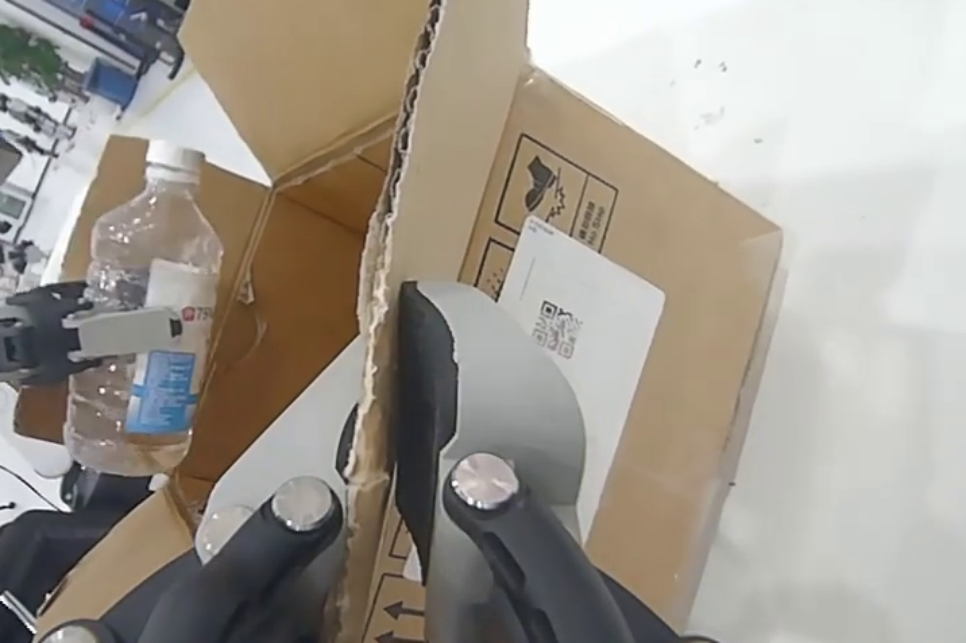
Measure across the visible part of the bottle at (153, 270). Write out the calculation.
Real size ≈ 18.2 cm
Edges: (122, 475), (172, 146)
Apparent size = √((172 − 122)² + (475 − 146)²) = 333 px
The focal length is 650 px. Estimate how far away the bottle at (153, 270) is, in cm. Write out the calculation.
Depth = focal length × real size / apparent size = 650 × 18.2 / 333 = 35.5 cm
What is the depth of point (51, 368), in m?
0.322
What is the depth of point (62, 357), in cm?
32.0
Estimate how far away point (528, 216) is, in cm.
20.1
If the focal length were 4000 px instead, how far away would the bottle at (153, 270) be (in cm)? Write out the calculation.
Depth = focal length × real size / apparent size = 4000 × 18.2 / 333 = 218.6 cm
